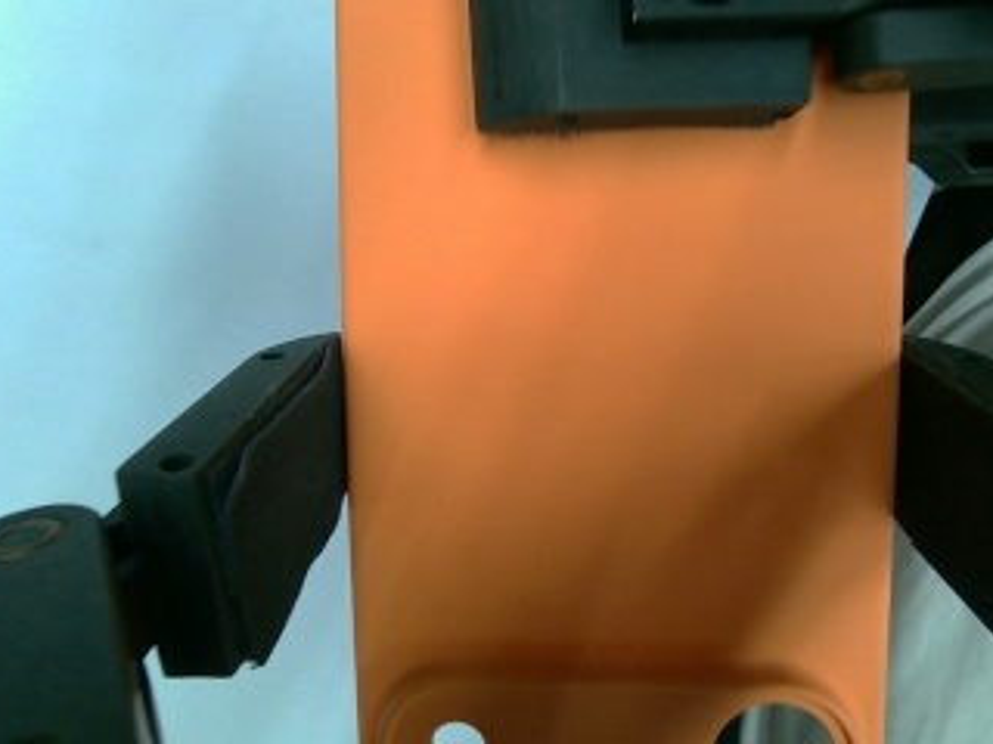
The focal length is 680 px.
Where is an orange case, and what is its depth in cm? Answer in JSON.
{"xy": [625, 286], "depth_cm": 8.4}
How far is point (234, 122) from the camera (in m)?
0.18
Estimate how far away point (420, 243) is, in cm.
8.5
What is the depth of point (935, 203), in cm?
33.7
